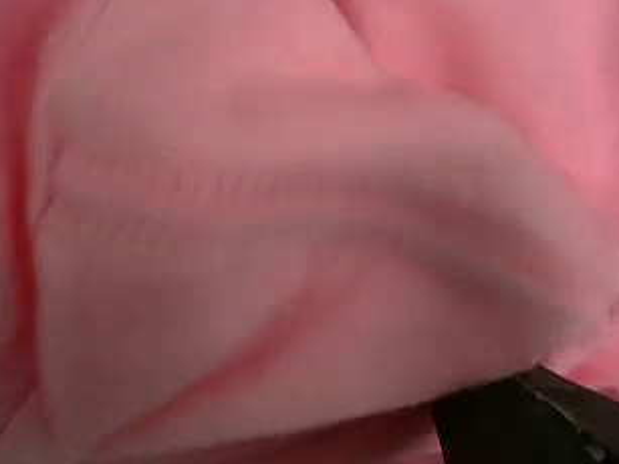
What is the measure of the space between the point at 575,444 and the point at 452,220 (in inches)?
1.23

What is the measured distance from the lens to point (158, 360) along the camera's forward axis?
103 millimetres

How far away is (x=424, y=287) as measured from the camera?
4.34 inches

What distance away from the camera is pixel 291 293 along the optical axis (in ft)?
0.350

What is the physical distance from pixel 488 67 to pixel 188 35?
5.1 centimetres

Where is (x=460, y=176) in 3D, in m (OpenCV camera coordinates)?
(0.019, -0.007, 0.104)

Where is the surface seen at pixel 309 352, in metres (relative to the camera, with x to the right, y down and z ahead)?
(0.000, 0.016, 0.108)

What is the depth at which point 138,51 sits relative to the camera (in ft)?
0.334

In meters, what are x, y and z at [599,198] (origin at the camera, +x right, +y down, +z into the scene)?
(0.048, -0.005, 0.137)

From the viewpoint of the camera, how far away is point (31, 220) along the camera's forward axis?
101 millimetres

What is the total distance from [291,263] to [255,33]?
1.25 inches

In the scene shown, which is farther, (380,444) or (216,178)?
(380,444)

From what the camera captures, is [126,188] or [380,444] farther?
[380,444]

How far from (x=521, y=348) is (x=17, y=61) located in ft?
0.262

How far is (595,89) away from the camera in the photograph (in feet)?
0.456

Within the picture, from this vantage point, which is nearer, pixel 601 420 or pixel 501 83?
pixel 601 420

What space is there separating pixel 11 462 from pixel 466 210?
7.4 cm

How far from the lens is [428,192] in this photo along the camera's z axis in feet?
0.343

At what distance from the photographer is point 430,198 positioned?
4.13 inches

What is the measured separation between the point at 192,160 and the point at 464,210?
0.036 metres

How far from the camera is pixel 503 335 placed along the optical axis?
113 mm
